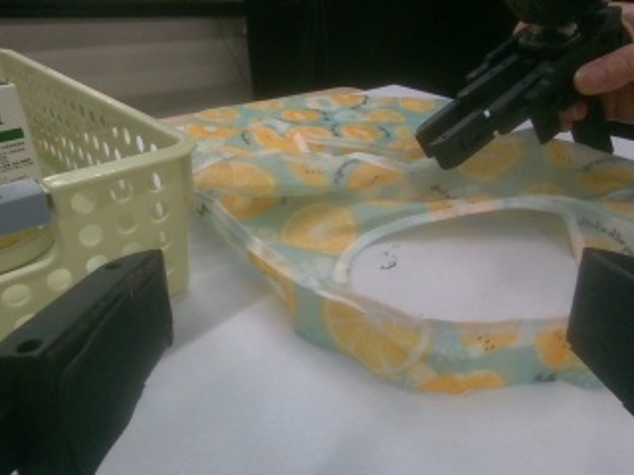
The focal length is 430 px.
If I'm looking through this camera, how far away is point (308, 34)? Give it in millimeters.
The depth of point (308, 34) is 1397 mm.
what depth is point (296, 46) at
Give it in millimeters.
From the look of it, point (296, 46) is 1454 mm from the camera.
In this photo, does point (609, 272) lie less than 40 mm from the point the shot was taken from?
No.
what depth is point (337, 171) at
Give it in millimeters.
Point (337, 171) lies at roughly 326 mm from the camera.
